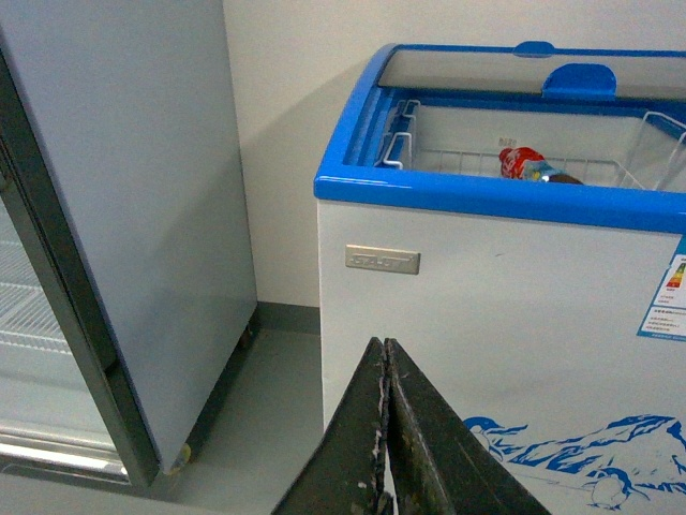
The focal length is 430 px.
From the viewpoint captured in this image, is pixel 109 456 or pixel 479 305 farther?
pixel 109 456

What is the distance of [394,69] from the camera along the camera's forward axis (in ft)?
1.98

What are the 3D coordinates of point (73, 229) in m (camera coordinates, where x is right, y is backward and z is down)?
(-0.331, -0.522, -0.042)

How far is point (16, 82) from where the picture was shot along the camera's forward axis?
42.8cm

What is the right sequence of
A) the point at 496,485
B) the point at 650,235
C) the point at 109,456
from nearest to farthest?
the point at 496,485 → the point at 650,235 → the point at 109,456

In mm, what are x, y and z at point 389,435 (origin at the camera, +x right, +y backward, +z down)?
(9, -84, 34)

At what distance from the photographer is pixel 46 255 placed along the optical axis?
1.613 feet

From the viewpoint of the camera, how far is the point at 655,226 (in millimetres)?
333

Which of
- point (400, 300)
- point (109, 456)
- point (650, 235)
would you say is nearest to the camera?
point (650, 235)

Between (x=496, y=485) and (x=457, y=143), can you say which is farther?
(x=457, y=143)

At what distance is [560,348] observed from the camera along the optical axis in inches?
16.24

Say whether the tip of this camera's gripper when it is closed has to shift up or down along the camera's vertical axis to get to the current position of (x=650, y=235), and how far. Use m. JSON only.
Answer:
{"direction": "up", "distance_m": 0.044}

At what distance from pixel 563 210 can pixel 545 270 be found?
0.195 ft

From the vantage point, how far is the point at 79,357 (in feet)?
1.94

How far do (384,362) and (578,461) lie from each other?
52.7cm

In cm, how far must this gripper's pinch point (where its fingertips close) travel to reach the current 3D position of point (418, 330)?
34.7

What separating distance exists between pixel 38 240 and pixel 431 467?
55.3 cm

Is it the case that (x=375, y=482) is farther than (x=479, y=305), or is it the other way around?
(x=479, y=305)

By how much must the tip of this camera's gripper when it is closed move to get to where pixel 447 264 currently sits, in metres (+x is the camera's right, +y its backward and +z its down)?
(0.087, -0.290, -0.020)

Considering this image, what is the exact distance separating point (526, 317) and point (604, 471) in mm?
249

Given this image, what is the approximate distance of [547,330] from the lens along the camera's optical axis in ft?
1.33

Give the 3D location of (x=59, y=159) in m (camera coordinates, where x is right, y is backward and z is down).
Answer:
(-0.325, -0.487, -0.120)

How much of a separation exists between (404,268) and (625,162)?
0.62 m

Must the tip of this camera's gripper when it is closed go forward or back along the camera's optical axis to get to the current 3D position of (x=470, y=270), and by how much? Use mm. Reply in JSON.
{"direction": "forward", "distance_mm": 288}

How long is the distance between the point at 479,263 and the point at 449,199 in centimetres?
7.0

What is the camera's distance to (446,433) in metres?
0.07

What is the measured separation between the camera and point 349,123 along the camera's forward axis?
459 millimetres
